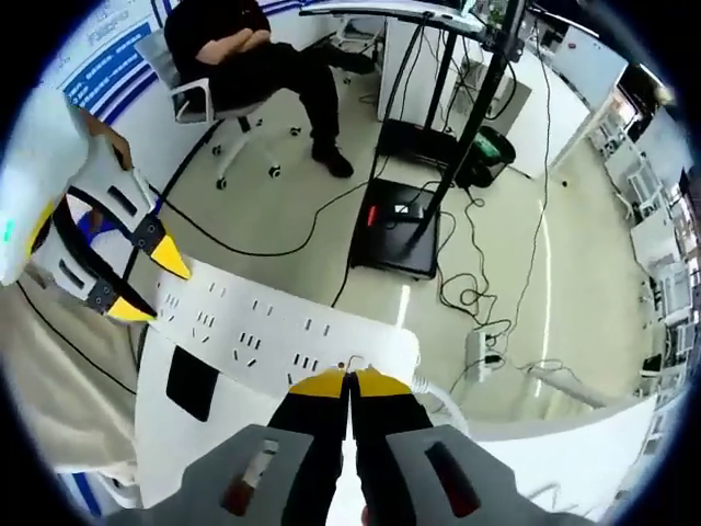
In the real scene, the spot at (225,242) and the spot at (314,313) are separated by 105 cm, point to point.
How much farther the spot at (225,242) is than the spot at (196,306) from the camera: 86 cm.
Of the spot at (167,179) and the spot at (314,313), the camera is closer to the spot at (314,313).
